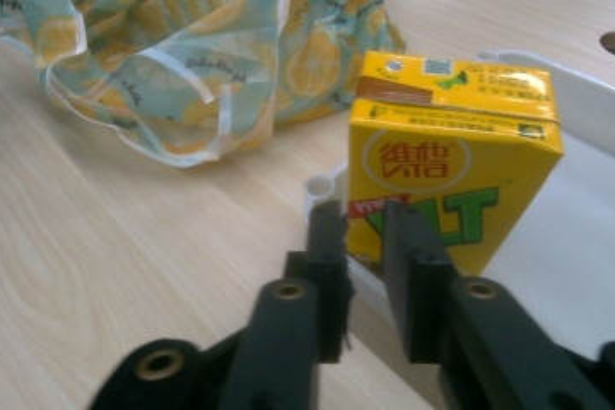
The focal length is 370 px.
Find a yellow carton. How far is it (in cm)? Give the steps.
Location: (455, 151)
Opposite edges: (348, 156), (547, 175)
Apparent size = √((547 - 348)² + (175 - 156)²) = 200 px
Physical size ≈ 6.1 cm
Depth = focal length · physical size / apparent size = 370 · 6.1 / 200 = 11.3 cm
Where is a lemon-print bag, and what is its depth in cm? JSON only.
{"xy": [185, 72], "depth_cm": 22.9}
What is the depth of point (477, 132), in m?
0.109
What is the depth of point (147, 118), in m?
0.250
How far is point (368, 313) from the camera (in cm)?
18.8
